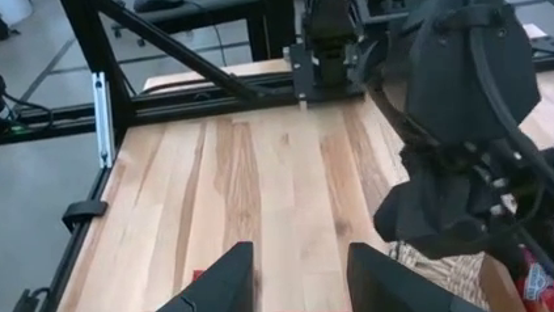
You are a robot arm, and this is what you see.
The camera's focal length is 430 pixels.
Calculate the distance from point (248, 306) to point (280, 42). I need it in centimeters. Round it. Number only.
Answer: 105
How far back from the lens is point (225, 84)? I need it in centimeters. Round it. Number only.
Answer: 72
Which sits in front relative to the camera, point (280, 42) or point (182, 275)?
Answer: point (182, 275)
how much further is point (397, 93) than point (248, 306) from the cam
I need it in centimeters. Round it. Number only.
Answer: 15
camera to point (100, 207) distance pls
I need it in centimeters. Round it. Number only.
Answer: 57
depth from camera for point (108, 1)
I need it in centimeters. Round it. Number only.
Answer: 62
For the log: distance between point (225, 84) and point (100, 207)? I need it in centimeters. Round it. Number only.
Answer: 29
